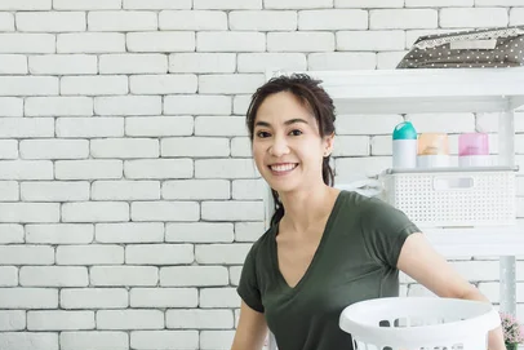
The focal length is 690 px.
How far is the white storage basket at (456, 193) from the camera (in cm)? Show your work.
Endpoints: (380, 197), (515, 192)
Actual span ≈ 37.4 cm
Apparent span = sqrt((515 - 380)^2 + (197 - 192)^2) = 135 px
Depth = focal length * actual span / apparent span = 690 * 37.4 / 135 = 191.2 cm
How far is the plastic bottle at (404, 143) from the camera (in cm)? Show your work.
Endpoints: (403, 118), (403, 169)
Actual span ≈ 14.8 cm
Apparent span = 169 - 118 = 51 px
Depth = focal length * actual span / apparent span = 690 * 14.8 / 51 = 200.2 cm
